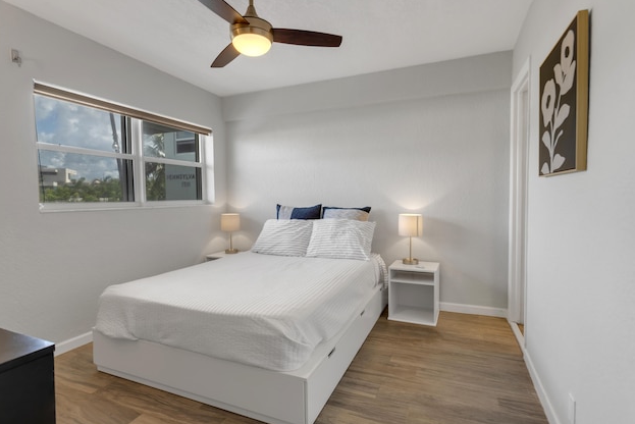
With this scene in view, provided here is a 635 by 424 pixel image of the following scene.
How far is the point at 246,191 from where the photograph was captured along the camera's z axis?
165 inches

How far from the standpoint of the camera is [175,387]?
1.89m

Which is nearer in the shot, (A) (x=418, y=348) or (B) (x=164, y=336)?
(B) (x=164, y=336)

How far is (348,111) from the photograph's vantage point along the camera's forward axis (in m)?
3.62

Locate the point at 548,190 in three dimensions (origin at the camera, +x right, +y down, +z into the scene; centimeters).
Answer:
(129, -12, 177)

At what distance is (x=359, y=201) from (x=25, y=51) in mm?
3069

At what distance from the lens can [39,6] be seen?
7.14 ft

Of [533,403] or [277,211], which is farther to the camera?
[277,211]

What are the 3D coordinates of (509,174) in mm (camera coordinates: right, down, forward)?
(1829, -356, 3038)

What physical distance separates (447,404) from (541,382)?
1.85 feet

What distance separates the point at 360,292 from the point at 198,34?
245cm

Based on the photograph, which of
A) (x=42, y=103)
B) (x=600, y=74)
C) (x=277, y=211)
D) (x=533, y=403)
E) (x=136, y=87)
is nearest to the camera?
(x=600, y=74)

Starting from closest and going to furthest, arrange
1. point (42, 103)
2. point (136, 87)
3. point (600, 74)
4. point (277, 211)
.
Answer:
point (600, 74), point (42, 103), point (136, 87), point (277, 211)

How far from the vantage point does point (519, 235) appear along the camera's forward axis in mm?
2814

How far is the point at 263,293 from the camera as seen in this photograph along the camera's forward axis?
78.3 inches

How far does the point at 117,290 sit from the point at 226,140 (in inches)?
105

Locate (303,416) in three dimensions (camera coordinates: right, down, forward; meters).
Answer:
(-0.07, 1.01, 1.57)

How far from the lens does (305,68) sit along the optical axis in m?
3.27

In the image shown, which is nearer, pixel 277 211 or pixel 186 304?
pixel 186 304

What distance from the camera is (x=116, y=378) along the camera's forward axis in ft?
6.80

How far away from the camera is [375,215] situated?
11.6 ft

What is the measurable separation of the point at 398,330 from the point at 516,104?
228 centimetres

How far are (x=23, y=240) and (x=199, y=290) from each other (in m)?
1.38
